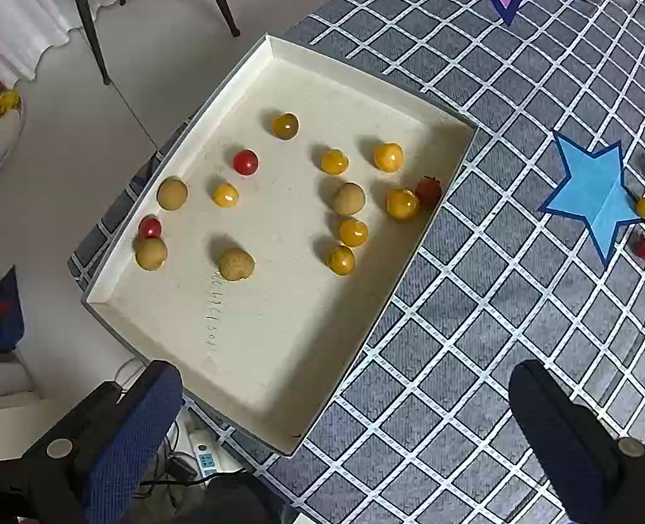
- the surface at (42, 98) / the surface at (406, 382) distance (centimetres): 149.6
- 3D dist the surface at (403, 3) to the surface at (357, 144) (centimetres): 18.9
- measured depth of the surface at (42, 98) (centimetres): 105.4
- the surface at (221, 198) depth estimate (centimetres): 29.8
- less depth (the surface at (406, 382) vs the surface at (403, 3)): surface at (406, 382)
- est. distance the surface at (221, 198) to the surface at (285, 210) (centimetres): 5.2
